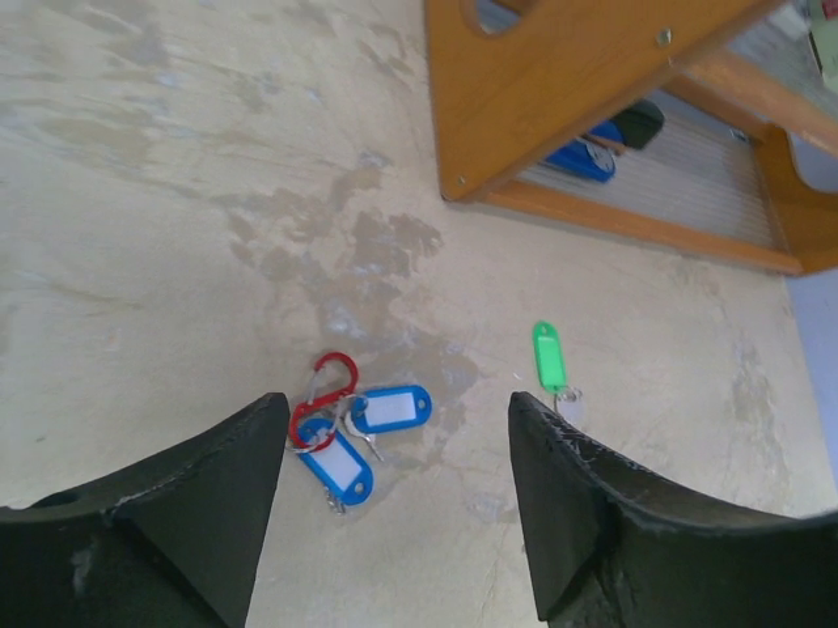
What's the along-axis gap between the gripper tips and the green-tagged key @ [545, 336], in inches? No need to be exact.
around 6 inches

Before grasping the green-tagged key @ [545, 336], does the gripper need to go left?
no

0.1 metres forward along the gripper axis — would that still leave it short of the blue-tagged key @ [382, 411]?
no

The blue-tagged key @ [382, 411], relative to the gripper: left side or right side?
left

